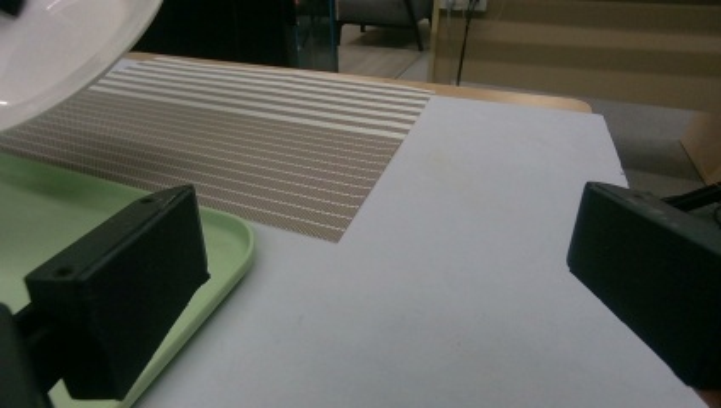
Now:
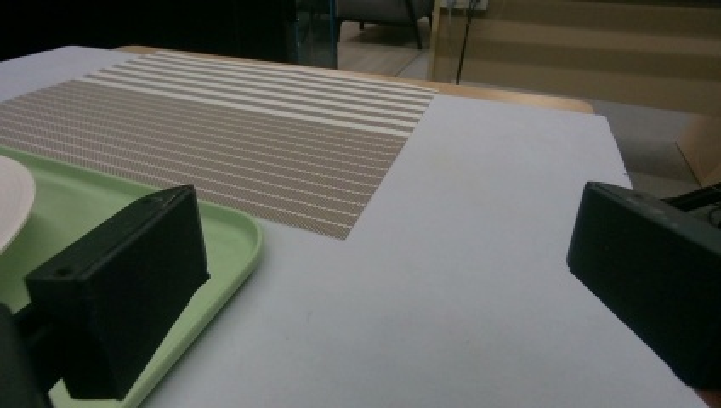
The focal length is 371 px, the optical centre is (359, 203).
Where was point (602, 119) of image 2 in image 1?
[599, 118]
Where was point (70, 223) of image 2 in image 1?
[65, 229]
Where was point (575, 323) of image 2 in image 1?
[568, 324]
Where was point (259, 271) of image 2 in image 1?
[251, 274]
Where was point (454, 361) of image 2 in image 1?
[445, 363]
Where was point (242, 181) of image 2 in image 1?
[237, 184]
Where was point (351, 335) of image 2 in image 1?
[342, 338]
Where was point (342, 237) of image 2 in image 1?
[335, 239]
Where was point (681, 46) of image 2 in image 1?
[682, 44]
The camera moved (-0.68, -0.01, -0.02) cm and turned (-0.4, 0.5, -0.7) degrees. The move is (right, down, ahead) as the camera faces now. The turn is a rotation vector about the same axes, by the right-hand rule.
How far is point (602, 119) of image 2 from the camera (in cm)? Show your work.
In image 1: (599, 118)
Lens distortion: small
Without the rotation = (599, 118) rotated by (0.4, -0.5, 0.7) degrees = (596, 119)
Parallax in x = 596 - 602 = -6 px, too small to triangulate
Depth by eye ≈ 38.3 cm
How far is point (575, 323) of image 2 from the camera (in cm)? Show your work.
In image 1: (568, 324)
Lens distortion: small
Without the rotation = (568, 324) rotated by (0.4, -0.5, 0.7) degrees = (562, 323)
Parallax in x = 562 - 575 = -13 px
Pixels from centre = 562 - 359 = 203 px
Depth = (focal length · move right - pixels from centre · move ahead) / parallax = (371 · (-0.68) - 203 · (-0.02)) / (-13) = (-252.28 - (-4.06)) / (-13) = -248.22 / (-13) = 19.1 cm
